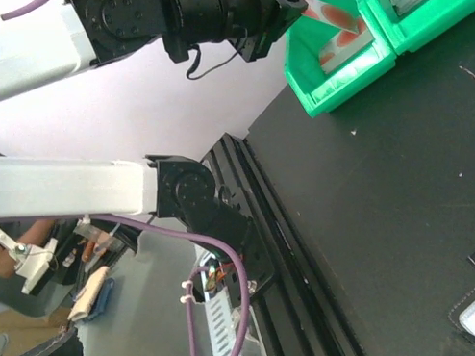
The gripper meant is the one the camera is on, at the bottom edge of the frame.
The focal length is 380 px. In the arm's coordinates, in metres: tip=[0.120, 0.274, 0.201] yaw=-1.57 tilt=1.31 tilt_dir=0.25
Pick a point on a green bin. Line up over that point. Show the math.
Green bin: pixel (319, 90)
Where the gripper would land: below the image
Gap right in the image: about -0.037 m
Gap up in the image: about 0.393 m
Image right, in the arm's axes = (cos(yaw), sin(yaw)) = (cos(-1.57), sin(-1.57)) = (0.001, -1.000)
Image up, in the arm's axes = (-sin(yaw), cos(yaw)) = (1.000, 0.001)
Move = gap right * image right + gap up * image up = -0.037 * (0.001, -1.000) + 0.393 * (1.000, 0.001) = (0.393, 0.037) m
New position = tip + move = (0.120, 0.274) + (0.393, 0.037) = (0.513, 0.311) m
Distance to move = sqrt(0.393^2 + 0.037^2) = 0.395 m
Lined up already (within 0.02 m)? 0.395 >= 0.02, so no
